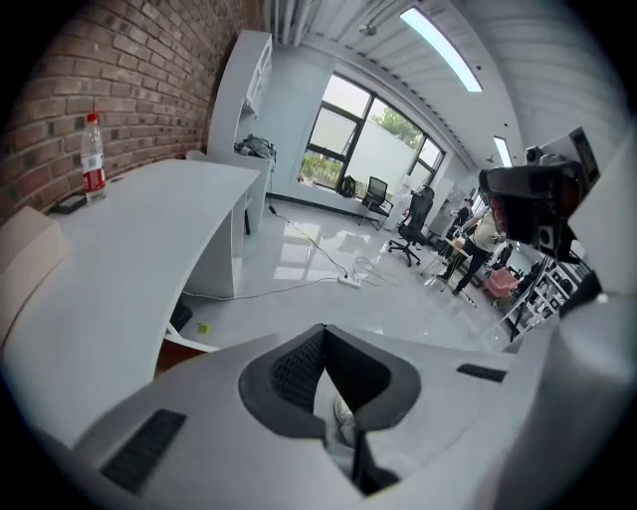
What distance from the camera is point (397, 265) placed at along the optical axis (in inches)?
83.60

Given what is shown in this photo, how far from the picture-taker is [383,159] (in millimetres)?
2978

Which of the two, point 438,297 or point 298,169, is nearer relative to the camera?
point 438,297

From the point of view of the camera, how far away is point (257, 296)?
0.974 m

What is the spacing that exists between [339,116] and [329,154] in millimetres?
787

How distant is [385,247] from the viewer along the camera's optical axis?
2.546 meters

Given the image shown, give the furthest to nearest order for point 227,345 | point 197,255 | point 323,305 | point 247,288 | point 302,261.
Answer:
1. point 302,261
2. point 323,305
3. point 247,288
4. point 227,345
5. point 197,255

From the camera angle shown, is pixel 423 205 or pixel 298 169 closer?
pixel 423 205

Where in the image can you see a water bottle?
[93,154]

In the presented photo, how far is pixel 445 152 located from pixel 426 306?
440.3cm

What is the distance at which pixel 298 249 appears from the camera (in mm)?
1596

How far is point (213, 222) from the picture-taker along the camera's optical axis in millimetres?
273

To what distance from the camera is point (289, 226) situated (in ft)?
6.400

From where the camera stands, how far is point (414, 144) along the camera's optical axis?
2885mm

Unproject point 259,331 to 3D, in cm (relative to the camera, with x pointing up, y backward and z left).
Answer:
(-46.3, -79.0, 36.9)

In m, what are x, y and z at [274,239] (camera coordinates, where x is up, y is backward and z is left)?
(0.147, -1.593, 0.520)

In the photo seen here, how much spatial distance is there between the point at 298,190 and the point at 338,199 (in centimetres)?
87.9

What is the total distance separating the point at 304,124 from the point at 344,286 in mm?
2529
